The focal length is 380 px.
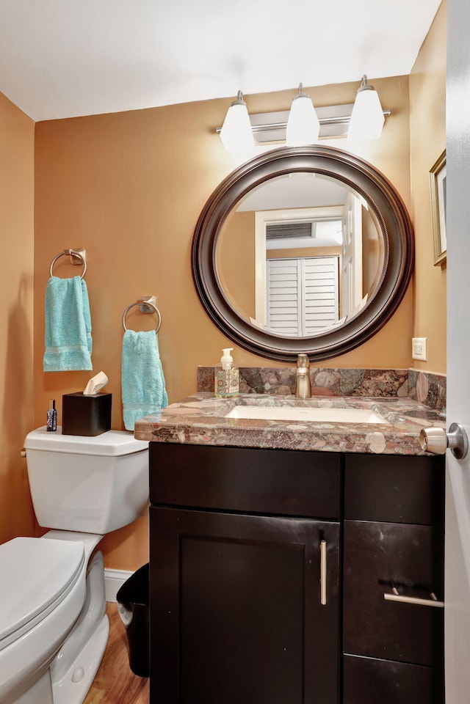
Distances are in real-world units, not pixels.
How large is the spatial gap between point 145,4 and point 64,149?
2.54 feet

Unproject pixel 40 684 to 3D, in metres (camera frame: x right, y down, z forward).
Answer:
(-0.54, 0.92, 1.05)

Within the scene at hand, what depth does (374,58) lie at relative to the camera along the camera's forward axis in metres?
1.37

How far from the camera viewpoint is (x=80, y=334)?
1609mm

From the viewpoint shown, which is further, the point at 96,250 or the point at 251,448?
the point at 96,250

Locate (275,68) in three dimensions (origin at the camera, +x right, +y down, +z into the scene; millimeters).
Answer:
(149, -1060, 1424)

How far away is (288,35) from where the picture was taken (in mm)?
1286

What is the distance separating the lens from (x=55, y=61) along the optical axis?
1.41 metres

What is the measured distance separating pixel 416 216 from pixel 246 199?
2.13 ft

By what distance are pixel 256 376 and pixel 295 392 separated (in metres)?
0.17

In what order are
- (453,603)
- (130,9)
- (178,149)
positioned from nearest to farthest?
(453,603), (130,9), (178,149)

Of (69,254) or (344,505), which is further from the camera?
(69,254)

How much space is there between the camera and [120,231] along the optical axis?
1684mm

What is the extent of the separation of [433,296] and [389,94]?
83 centimetres

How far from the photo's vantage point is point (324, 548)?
2.84 feet

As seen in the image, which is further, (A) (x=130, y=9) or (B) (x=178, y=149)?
(B) (x=178, y=149)

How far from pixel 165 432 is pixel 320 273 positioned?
89cm

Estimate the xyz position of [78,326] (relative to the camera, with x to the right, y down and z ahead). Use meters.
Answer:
(-0.66, -0.11, 1.61)

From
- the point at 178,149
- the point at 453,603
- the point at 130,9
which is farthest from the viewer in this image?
the point at 178,149

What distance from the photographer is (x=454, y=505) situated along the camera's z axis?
2.11 feet

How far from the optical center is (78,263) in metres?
1.73

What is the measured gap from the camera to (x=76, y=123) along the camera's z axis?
1.73 metres

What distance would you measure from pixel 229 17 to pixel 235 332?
1.04 meters
